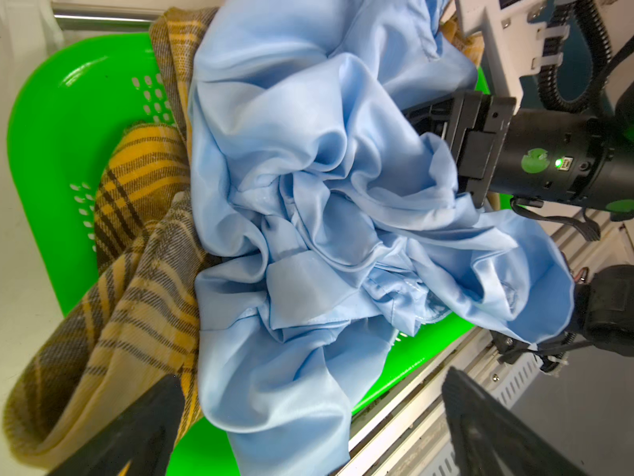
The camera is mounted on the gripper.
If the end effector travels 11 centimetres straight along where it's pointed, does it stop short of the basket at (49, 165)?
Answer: no
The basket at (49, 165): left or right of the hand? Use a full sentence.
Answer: For alignment with the basket at (49, 165), the direction of travel is left.
